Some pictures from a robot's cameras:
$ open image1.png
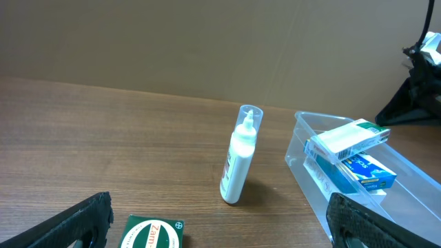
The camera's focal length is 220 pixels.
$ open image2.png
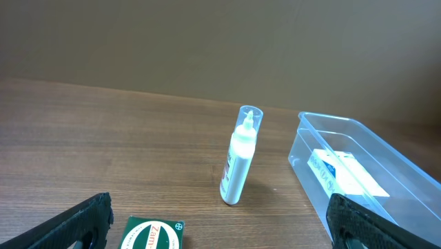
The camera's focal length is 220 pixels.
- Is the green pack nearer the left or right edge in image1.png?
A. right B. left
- B
